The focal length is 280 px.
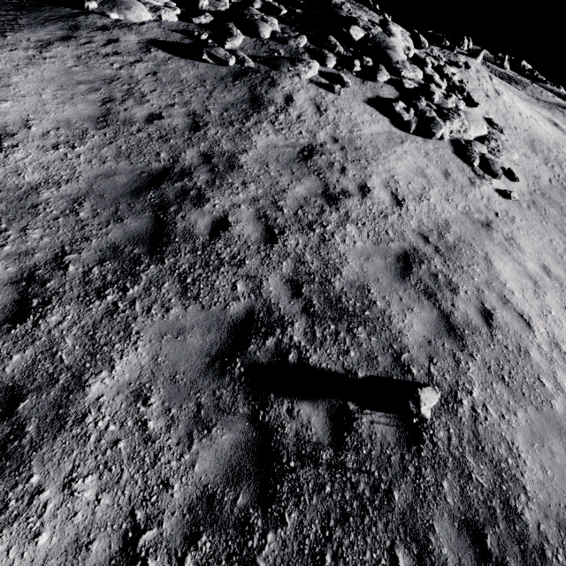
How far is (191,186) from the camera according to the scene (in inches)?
247

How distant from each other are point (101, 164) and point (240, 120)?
154 inches

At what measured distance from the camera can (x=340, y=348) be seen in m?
4.70

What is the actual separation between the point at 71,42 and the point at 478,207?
44.4 feet

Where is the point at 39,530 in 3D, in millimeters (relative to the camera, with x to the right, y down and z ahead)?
(-2331, 2364, 2707)

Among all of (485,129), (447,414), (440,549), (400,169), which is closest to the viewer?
(440,549)

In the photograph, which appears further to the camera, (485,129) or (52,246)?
(485,129)

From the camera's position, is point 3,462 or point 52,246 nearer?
point 3,462

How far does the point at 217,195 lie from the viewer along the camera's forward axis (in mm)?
6211

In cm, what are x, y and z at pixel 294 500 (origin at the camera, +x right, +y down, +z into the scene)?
(14, 259, 338)

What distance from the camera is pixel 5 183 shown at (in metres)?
5.35

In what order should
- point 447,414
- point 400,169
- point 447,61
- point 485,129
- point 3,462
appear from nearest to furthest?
1. point 3,462
2. point 447,414
3. point 400,169
4. point 485,129
5. point 447,61

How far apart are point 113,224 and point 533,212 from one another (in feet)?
43.6

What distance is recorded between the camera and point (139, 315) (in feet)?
14.2

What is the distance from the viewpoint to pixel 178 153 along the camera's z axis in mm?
6863

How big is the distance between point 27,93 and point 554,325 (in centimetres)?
1355

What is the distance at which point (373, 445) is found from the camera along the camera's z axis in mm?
3904

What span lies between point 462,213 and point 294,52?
8.60 m

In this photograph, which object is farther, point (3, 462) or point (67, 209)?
point (67, 209)

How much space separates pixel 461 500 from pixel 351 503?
4.92ft

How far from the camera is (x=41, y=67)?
7441mm

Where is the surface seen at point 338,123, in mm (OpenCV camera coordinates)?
(1819, -5253, 9312)

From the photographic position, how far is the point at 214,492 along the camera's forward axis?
3271 mm
